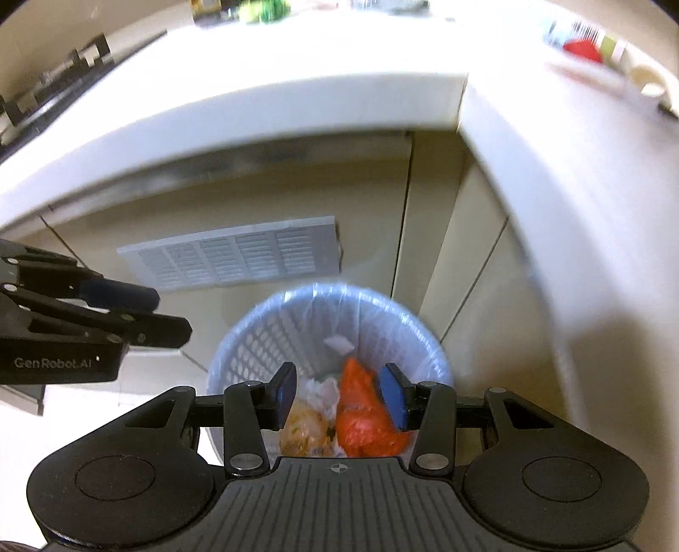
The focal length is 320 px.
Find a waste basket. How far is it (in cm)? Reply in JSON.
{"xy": [255, 340], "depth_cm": 34.6}
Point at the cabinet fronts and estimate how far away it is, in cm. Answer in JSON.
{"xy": [425, 212], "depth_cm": 26.1}
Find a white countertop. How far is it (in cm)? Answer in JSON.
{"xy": [297, 102], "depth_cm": 15.0}
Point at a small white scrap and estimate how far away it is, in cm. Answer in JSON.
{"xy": [340, 344], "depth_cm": 41.1}
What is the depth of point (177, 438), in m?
0.059
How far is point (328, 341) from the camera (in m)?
0.406
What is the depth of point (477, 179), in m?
0.201
